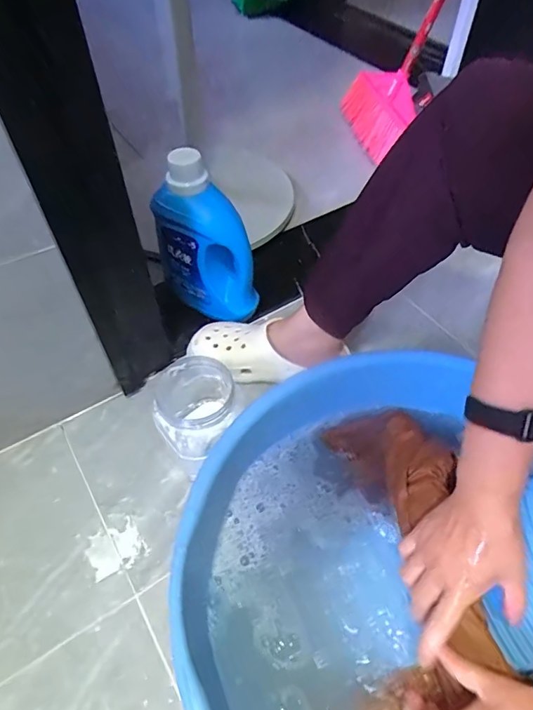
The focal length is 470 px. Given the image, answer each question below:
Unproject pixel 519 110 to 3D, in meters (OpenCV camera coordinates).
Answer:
(0.234, -0.227, 0.435)

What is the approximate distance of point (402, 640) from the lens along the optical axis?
446 millimetres

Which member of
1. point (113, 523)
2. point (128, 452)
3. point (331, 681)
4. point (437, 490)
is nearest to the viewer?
point (331, 681)

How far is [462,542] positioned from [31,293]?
489mm

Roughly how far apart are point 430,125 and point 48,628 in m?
0.68

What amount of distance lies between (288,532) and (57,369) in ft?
1.17

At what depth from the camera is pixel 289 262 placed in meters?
0.91

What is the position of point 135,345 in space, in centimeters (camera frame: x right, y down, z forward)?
(-18.4, -1.3, 65.8)

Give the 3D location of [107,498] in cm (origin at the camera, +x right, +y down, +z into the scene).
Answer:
(-20.9, 18.9, 61.4)

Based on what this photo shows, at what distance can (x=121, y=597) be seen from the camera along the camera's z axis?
1.785 feet

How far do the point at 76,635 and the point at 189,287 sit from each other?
48.5 centimetres

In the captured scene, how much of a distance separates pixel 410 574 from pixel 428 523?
2.05 inches

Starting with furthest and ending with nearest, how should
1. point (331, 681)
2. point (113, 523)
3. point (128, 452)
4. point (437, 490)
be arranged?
point (128, 452), point (113, 523), point (437, 490), point (331, 681)

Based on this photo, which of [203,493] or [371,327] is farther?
[371,327]

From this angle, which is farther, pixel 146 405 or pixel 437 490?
pixel 146 405

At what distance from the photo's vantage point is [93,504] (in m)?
0.61

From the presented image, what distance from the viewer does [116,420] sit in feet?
2.27

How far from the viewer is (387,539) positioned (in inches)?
19.67

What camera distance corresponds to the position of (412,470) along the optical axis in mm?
512

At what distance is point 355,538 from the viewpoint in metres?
0.51

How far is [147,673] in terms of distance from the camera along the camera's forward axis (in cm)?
50.2

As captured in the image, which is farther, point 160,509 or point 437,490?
point 160,509

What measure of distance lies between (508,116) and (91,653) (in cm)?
69.2
